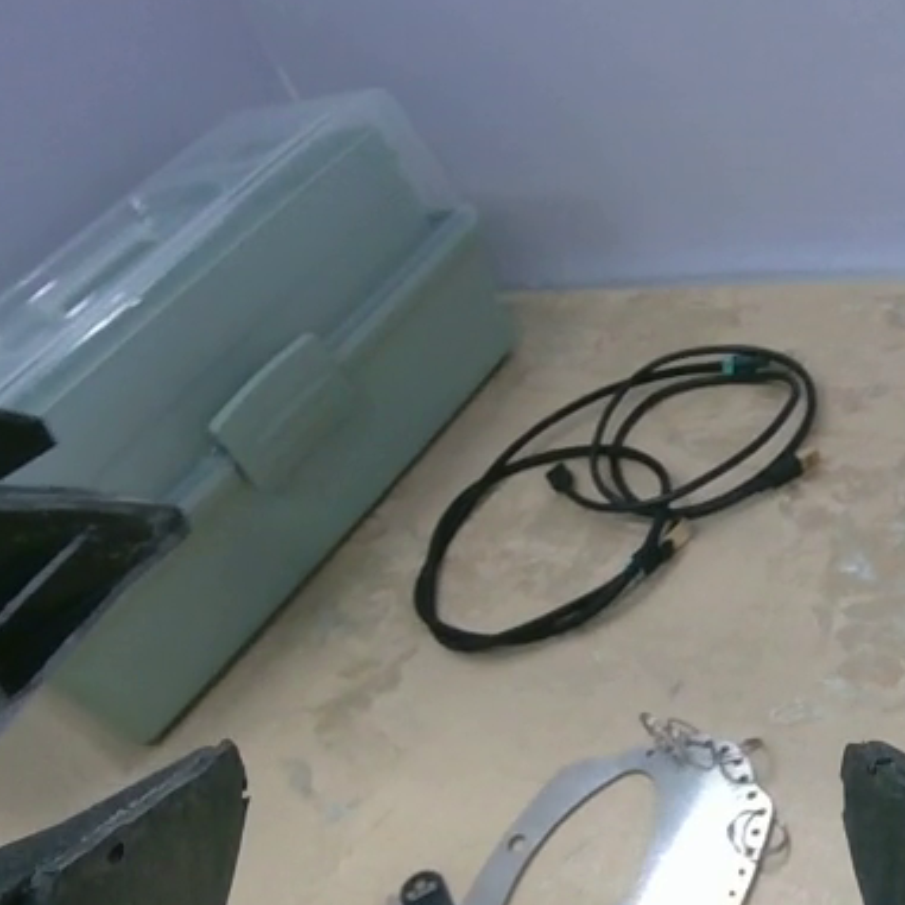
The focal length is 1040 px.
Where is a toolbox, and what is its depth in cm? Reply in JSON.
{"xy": [252, 336], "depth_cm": 62.8}
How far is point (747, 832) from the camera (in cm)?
43.7
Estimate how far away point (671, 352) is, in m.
0.712
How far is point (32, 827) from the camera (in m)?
0.636
